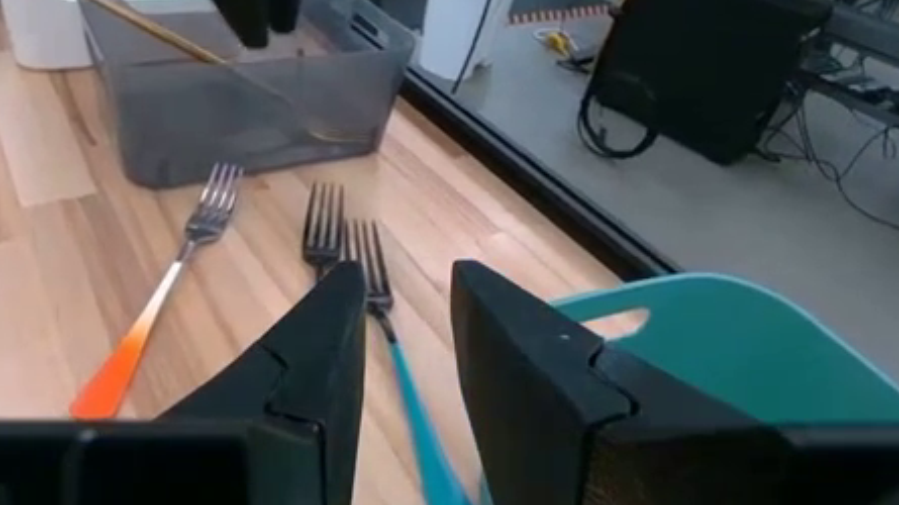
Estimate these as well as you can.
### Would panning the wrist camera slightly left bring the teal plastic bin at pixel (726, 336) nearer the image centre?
No

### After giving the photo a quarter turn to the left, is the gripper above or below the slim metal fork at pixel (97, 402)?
Above

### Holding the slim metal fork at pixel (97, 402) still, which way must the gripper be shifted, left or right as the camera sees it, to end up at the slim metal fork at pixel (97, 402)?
Left

